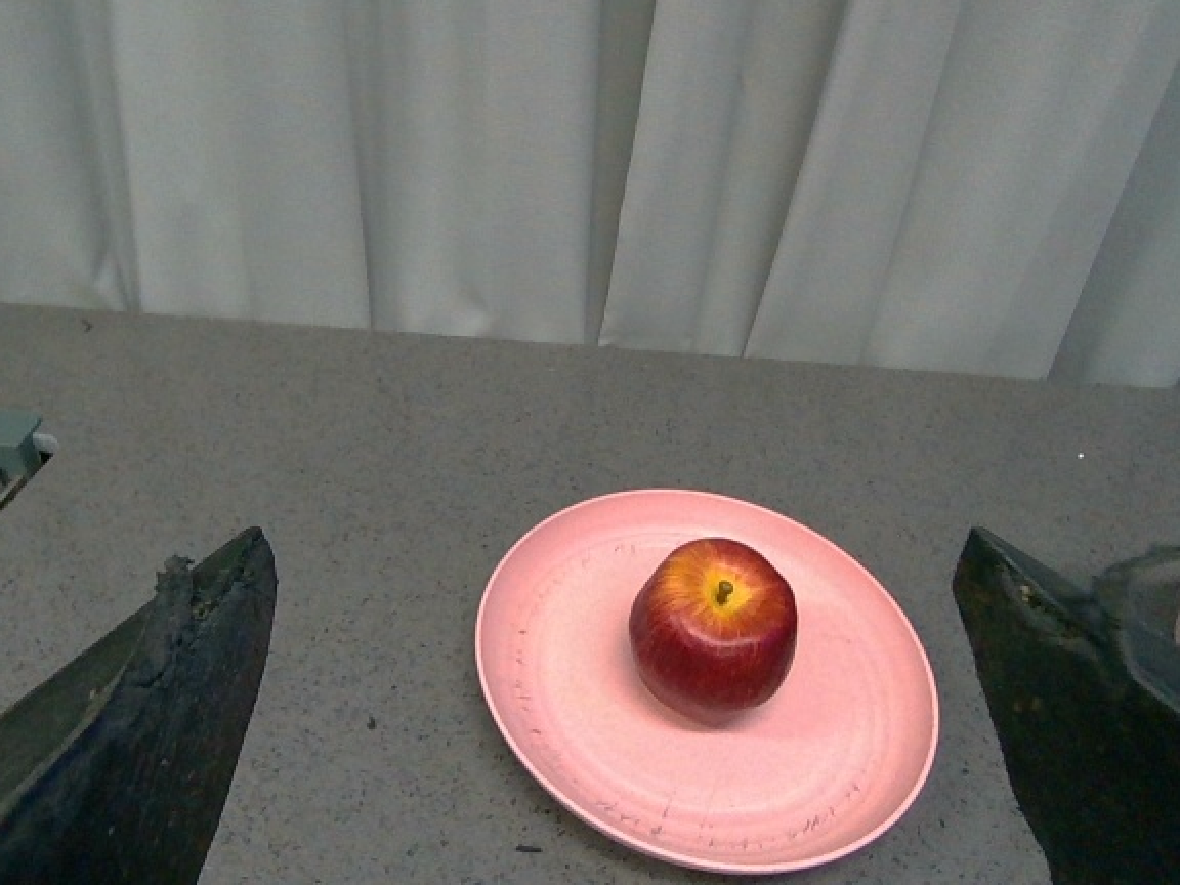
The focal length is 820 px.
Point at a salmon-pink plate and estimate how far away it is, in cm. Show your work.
Location: (789, 787)
Edges: (493, 574), (920, 788)
Size in pixels = sqrt((920 - 493)**2 + (788 - 574)**2) = 478 px
Real size ~ 22.3 cm
Depth = focal length * real size / size in pixels = 820 * 22.3 / 478 = 38.3 cm
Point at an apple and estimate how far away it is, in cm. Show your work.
Location: (711, 619)
Edges: (651, 692), (775, 569)
Size in pixels = sqrt((775 - 651)**2 + (692 - 569)**2) = 175 px
Real size ~ 8.2 cm
Depth = focal length * real size / size in pixels = 820 * 8.2 / 175 = 38.4 cm
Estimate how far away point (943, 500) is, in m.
0.567
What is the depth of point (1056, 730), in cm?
8.2
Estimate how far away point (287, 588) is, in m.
0.467
